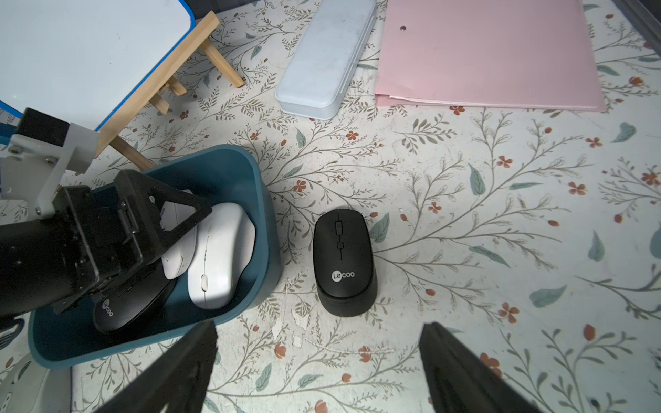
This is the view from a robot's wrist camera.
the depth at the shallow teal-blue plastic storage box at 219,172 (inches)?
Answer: approx. 10.8 inches
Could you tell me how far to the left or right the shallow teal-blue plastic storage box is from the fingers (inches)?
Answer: left 4.8 inches
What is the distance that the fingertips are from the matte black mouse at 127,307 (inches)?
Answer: approx. 10.1 inches
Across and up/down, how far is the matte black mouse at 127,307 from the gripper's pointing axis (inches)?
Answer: left 8.0 inches, then down 4.4 inches
